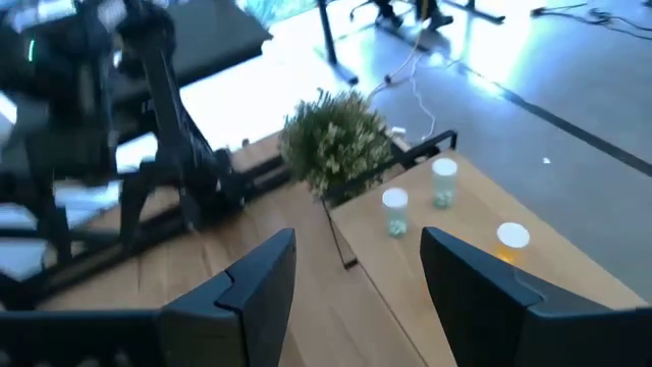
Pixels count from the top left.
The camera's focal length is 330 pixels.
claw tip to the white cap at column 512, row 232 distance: 23.9 centimetres
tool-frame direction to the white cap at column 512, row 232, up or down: down
